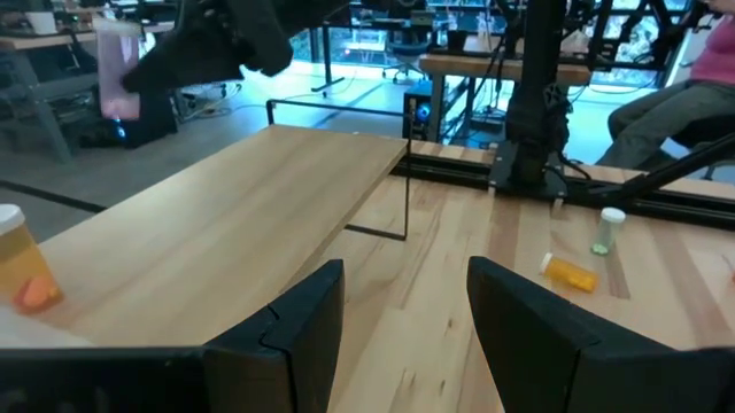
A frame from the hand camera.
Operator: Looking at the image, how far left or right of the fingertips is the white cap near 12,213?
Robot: 201mm left or so.
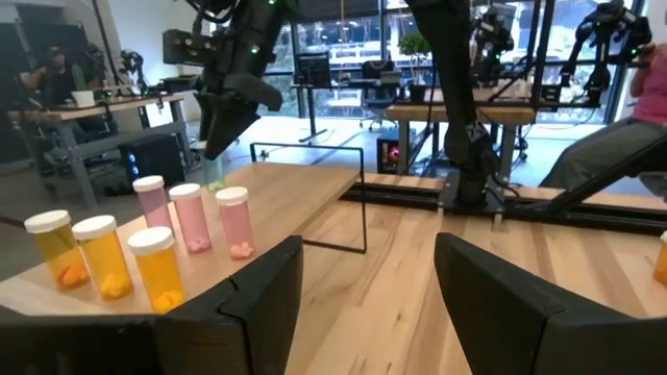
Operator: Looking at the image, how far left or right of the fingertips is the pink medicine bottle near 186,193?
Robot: 146mm left or so.
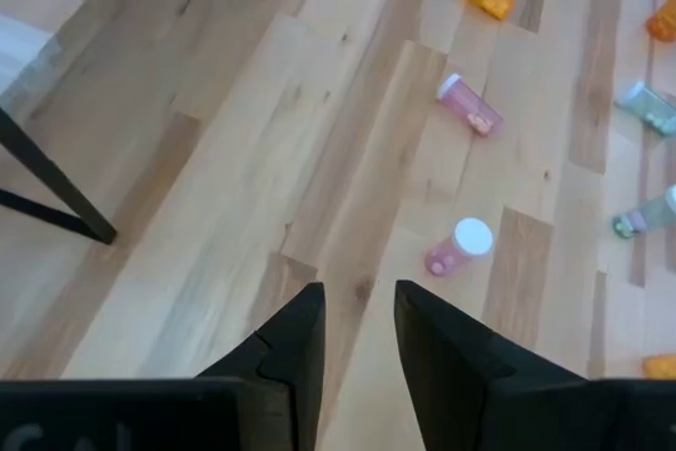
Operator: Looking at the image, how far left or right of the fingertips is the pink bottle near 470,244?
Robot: 87mm right or so.
